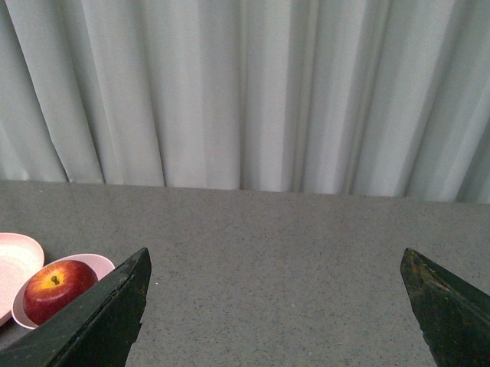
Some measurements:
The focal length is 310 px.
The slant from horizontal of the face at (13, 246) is 54°.
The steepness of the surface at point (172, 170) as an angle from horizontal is 87°.
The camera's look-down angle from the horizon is 30°.
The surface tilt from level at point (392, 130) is 88°.
